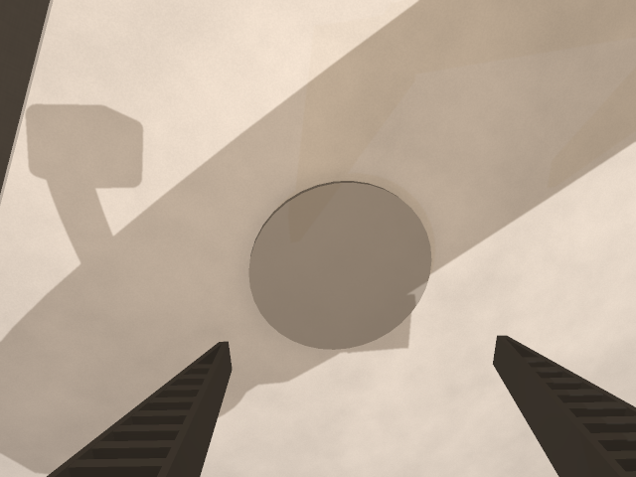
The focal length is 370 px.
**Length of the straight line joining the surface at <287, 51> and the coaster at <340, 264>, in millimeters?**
102 mm.

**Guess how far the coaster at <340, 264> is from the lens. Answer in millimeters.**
193 mm.

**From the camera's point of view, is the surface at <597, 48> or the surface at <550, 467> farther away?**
The surface at <550, 467>.

